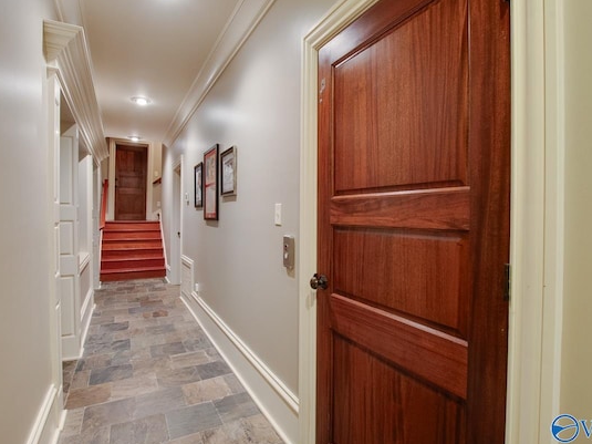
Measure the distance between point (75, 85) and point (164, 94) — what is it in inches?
66.8

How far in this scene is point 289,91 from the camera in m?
1.58

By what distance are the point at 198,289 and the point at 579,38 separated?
363 centimetres

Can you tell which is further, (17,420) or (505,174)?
(17,420)

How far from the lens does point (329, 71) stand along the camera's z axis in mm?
1251

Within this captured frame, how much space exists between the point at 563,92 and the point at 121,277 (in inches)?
251

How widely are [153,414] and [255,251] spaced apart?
3.74ft

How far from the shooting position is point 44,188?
1598 millimetres

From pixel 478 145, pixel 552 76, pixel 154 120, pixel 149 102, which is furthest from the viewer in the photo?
pixel 154 120

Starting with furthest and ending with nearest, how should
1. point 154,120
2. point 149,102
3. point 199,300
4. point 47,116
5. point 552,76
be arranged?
point 154,120 > point 149,102 > point 199,300 > point 47,116 > point 552,76

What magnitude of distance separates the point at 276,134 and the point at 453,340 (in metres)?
1.35

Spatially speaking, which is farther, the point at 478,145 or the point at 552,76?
the point at 478,145

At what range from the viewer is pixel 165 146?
628 centimetres

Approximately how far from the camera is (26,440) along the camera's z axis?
124 cm

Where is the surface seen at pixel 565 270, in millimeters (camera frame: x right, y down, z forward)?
(562, 100, 601)

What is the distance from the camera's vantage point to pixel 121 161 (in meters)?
8.14

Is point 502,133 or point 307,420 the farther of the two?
point 307,420

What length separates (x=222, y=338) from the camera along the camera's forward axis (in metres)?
2.65

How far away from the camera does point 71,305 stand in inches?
103

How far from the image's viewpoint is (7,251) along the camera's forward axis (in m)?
1.08

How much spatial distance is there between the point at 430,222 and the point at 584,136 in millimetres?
370

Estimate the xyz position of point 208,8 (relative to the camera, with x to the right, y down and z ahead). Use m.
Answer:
(-0.63, -1.56, 2.15)

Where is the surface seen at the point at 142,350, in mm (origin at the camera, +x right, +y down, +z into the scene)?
(-1374, 1145, 2718)
